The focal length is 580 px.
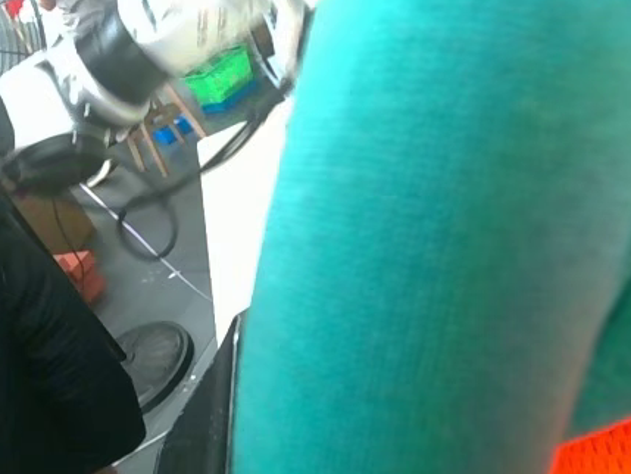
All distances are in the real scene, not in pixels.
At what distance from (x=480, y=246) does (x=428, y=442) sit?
25 millimetres

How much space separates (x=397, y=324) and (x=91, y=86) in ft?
1.03

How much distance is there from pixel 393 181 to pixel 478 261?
0.01 m

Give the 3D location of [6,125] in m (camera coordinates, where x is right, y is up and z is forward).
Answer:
(-0.184, 0.066, 0.334)

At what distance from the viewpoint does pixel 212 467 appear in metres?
0.07

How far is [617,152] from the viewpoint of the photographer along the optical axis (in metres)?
0.08

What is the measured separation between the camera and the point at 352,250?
71mm

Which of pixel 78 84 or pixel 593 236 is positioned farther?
pixel 78 84

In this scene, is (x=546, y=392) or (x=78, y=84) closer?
(x=546, y=392)

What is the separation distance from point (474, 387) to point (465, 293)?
0.039 feet

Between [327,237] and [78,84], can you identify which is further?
[78,84]

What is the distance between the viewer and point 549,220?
77mm

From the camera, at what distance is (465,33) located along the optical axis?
0.232 ft

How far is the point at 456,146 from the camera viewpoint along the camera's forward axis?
72 mm

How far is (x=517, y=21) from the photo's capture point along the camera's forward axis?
0.237 feet

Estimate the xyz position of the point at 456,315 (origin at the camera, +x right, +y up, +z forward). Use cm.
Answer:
(1.7, -1.0, 7.2)

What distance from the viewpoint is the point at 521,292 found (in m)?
0.08

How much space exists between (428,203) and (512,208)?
0.01 m

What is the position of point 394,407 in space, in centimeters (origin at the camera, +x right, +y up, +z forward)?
(0.9, -2.0, 6.9)

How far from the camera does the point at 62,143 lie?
1.114 feet
